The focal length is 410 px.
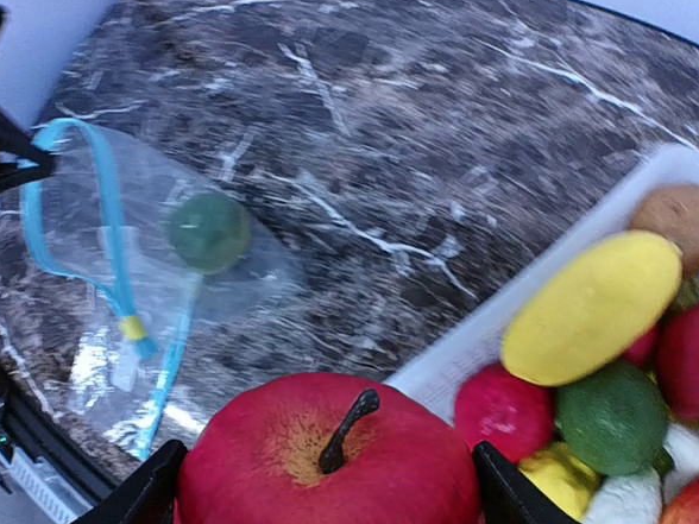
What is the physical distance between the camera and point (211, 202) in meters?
0.339

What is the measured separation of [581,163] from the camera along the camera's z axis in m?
0.333

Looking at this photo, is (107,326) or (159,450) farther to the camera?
(107,326)

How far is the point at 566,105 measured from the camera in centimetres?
35.1

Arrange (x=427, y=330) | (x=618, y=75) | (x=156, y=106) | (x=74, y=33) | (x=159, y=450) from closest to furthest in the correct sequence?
(x=159, y=450) → (x=427, y=330) → (x=618, y=75) → (x=156, y=106) → (x=74, y=33)

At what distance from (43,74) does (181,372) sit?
0.642 metres

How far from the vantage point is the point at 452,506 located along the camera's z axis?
0.236 feet

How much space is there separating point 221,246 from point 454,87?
275mm

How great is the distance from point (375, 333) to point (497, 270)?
0.115 m

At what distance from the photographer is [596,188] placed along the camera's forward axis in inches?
12.80

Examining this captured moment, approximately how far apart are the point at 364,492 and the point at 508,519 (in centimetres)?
3.2

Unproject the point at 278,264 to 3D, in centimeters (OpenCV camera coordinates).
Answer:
(-6.4, 0.2, 36.7)

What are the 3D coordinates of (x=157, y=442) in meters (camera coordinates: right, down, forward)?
(-0.188, 0.180, 0.345)

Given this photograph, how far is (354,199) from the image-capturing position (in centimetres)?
36.9

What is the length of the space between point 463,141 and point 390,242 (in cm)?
12.0

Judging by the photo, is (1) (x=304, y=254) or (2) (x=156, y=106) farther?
(2) (x=156, y=106)

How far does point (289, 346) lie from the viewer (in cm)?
34.5

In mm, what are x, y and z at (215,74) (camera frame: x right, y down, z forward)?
(-164, -235, 452)

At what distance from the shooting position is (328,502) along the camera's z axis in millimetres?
67

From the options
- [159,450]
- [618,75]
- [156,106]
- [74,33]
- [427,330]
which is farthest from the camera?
[74,33]

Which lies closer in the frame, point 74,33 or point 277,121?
point 277,121

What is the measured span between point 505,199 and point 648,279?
184 mm

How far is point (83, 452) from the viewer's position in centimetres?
35.6
